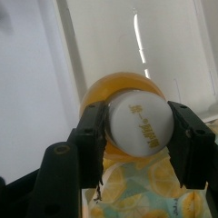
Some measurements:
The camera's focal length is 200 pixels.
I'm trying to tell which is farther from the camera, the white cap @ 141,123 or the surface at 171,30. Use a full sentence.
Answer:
Depth comparison of the white cap @ 141,123 and the surface at 171,30: the farther is the surface at 171,30.
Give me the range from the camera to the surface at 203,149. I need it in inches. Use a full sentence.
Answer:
The camera sees the surface at 203,149 at a depth of 3 in.
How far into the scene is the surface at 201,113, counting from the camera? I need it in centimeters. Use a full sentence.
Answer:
Seen from the camera, the surface at 201,113 lies at a depth of 26 cm.
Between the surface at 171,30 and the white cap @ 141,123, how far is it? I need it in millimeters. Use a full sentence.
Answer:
The 3D distance between the white cap @ 141,123 and the surface at 171,30 comes to 219 mm.
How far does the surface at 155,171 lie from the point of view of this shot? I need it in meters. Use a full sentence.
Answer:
From the viewpoint of this photo, the surface at 155,171 is 0.19 m away.
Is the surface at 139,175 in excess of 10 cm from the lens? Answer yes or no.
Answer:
Yes
